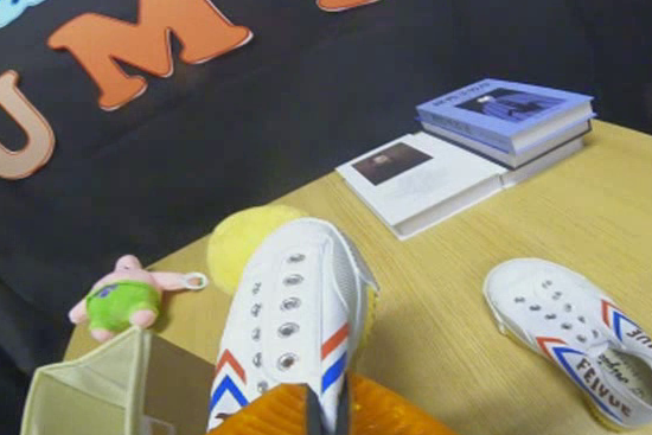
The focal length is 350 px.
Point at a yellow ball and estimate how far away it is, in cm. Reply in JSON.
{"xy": [242, 238], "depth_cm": 41.9}
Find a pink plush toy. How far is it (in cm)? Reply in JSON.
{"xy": [126, 293], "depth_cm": 48.3}
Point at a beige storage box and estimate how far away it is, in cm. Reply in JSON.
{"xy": [82, 421], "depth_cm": 28.6}
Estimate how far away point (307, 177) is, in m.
0.736
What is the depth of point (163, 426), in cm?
20.3
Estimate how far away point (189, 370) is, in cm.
26.6
